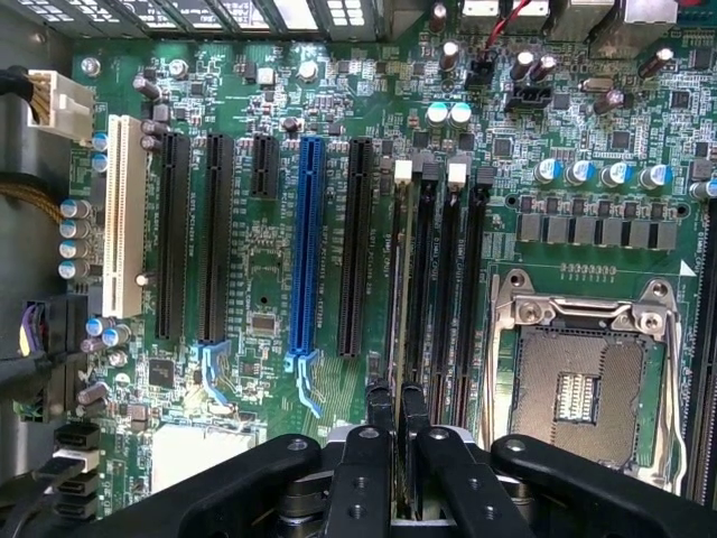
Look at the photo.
**Looking at this photo, is the point at (197,120) farther from the camera than the white latch @ (402,170)? Reply YES or NO.**
YES.

**The ram @ (407,280) is how far from the camera?**
Around 18.4 cm.

**The white latch @ (402,170) to the open processor socket @ (577,382), how far?**
Around 11.2 cm.

**The open processor socket @ (577,382) is how far from the camera?**
Around 18.0 cm.

**Estimate how far from the lens the point at (158,200) is.**
Around 19.8 cm.

